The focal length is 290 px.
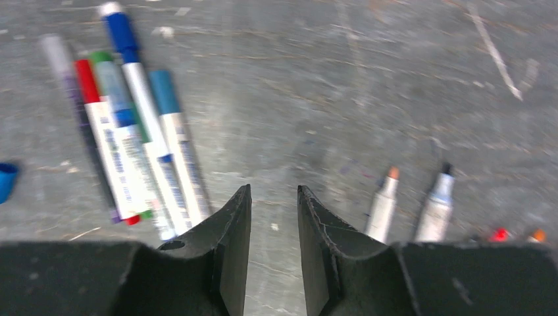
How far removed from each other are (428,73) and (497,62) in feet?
0.143

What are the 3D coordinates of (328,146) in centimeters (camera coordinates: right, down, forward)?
(3.5, -0.9, 20.0)

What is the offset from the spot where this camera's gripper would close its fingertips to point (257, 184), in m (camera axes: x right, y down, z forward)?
(-0.013, 0.001, 0.058)

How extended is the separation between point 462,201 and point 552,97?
0.087 meters

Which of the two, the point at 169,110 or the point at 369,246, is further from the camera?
the point at 169,110

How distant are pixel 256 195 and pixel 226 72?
0.090 meters

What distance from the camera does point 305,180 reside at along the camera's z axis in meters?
0.205

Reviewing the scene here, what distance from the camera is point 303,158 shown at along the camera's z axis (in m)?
0.203

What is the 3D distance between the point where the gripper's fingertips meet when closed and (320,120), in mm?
72

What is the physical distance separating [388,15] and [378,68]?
0.034 meters

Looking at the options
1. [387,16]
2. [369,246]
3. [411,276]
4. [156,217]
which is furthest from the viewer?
[156,217]

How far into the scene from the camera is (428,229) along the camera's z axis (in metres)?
0.191

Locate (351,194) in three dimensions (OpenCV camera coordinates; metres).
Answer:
(0.053, 0.025, 0.204)

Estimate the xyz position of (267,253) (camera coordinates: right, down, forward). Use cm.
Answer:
(-0.8, 7.2, 21.5)

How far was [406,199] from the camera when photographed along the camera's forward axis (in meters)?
0.201

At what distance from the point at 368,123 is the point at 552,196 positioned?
135 millimetres

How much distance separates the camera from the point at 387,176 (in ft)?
0.656

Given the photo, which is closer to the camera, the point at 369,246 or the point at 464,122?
the point at 369,246

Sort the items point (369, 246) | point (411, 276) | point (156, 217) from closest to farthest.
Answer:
point (411, 276)
point (369, 246)
point (156, 217)

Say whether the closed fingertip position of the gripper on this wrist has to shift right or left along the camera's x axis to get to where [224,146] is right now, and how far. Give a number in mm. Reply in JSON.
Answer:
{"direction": "left", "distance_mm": 37}

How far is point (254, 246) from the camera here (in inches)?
8.47

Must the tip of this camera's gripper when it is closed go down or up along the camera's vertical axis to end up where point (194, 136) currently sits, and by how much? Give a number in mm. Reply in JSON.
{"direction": "up", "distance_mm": 33}

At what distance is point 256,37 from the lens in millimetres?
193

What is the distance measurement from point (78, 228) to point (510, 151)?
1.063 feet

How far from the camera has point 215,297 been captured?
0.062m

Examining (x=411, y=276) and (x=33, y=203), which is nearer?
(x=411, y=276)

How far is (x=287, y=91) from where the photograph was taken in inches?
7.74
